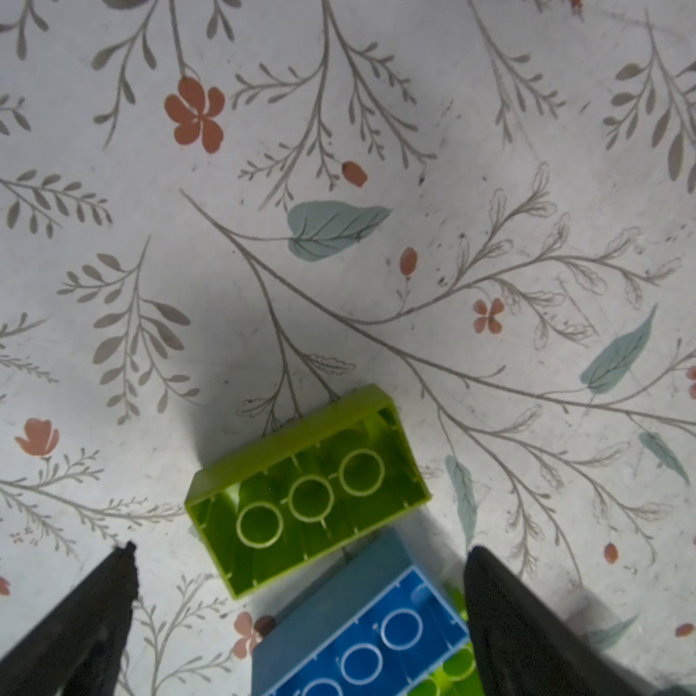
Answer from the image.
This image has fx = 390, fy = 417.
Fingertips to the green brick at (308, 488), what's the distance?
2.4 centimeters.
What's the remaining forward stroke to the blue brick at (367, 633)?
0.9 centimeters.
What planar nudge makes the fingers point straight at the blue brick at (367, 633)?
2.2 centimeters to the right, 4.2 centimeters down.
